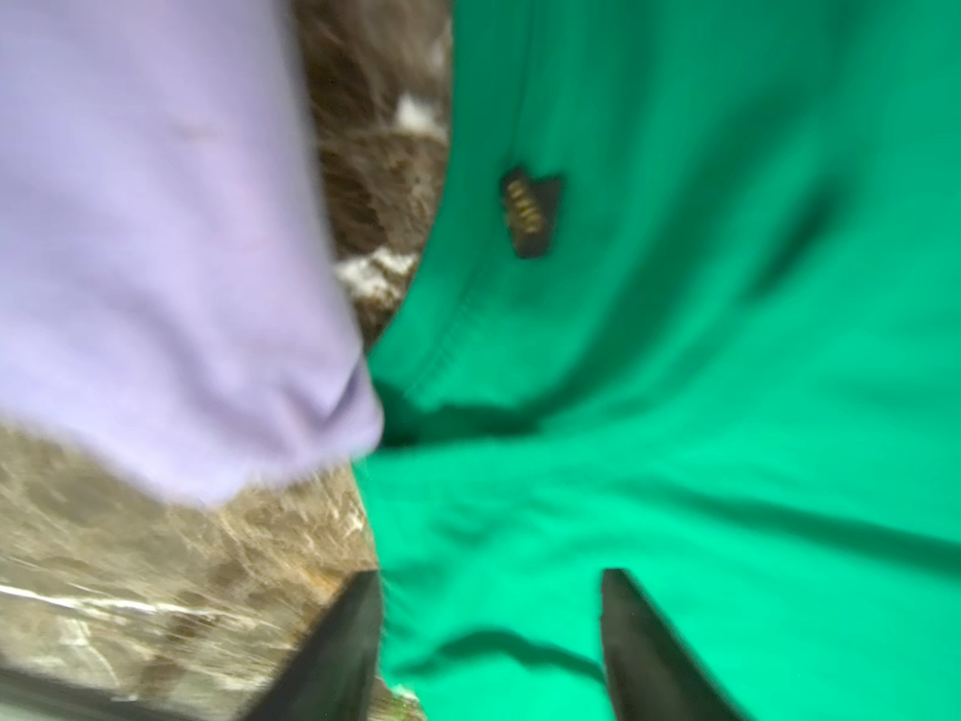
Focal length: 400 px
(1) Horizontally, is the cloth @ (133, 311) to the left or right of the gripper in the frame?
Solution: Left
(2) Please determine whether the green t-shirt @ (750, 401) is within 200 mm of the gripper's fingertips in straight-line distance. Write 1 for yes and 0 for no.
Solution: 1
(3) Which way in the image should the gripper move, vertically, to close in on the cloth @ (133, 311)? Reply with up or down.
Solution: Up
